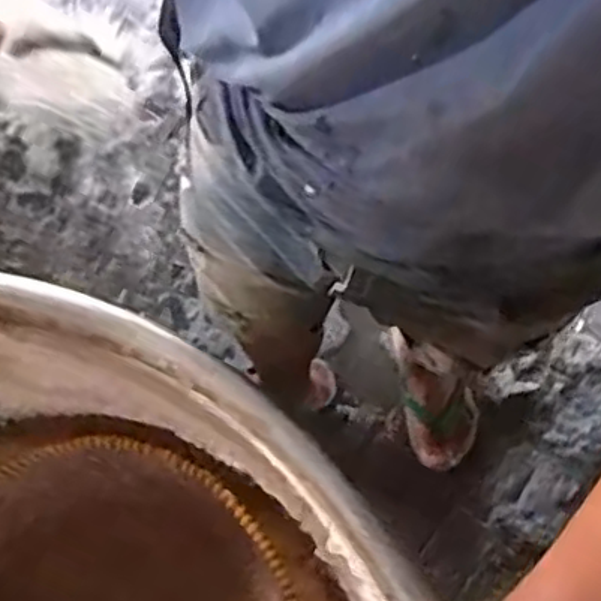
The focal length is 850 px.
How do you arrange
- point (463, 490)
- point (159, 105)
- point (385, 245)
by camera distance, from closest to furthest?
point (385, 245), point (463, 490), point (159, 105)

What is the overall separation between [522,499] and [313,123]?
41.08 inches

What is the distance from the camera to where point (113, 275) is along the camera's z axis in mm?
1423

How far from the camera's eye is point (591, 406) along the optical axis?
1.327 meters

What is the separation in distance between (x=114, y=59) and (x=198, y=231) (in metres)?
0.912

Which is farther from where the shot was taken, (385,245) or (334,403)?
(334,403)

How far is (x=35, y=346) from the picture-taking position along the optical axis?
0.658 m

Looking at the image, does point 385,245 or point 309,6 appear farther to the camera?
point 385,245

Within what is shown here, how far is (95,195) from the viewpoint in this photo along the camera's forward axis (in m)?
1.461

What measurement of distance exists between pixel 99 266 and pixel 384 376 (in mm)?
510

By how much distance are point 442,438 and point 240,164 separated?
82.6 cm

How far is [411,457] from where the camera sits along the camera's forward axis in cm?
132.4

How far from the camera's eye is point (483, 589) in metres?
1.247

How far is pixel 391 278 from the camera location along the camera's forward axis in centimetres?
57.6

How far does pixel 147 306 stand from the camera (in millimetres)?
1398

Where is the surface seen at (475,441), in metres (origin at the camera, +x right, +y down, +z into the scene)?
(0.276, 0.224, 1.327)

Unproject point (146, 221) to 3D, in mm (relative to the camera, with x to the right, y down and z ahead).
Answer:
(-263, -132, 1448)

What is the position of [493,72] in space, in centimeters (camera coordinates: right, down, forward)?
(6.4, -7.4, 28.5)

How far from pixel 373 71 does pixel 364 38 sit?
13mm

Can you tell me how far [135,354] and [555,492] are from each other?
918mm

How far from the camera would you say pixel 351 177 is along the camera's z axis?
426mm

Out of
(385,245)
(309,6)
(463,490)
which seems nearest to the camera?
(309,6)

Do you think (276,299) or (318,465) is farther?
(276,299)
